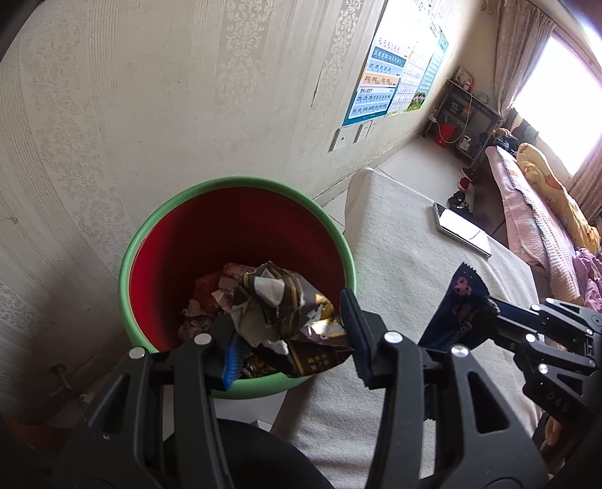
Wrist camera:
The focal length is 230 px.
[INFO] the bin at <241, 184> z-depth: 28cm
[INFO] 3D distance between the bin at <241, 184> and point <196, 212>: 7cm
[INFO] the crumpled wrapper at <282, 312> z-depth: 8cm
